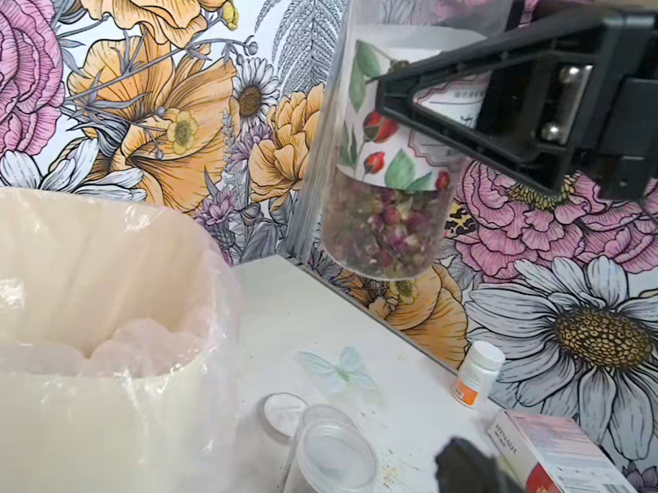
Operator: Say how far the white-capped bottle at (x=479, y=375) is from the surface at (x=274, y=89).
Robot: 53.4 centimeters
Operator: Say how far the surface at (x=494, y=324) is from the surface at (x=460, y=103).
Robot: 68.5 centimeters
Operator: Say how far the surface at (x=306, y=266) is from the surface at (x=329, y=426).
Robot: 64.9 centimeters
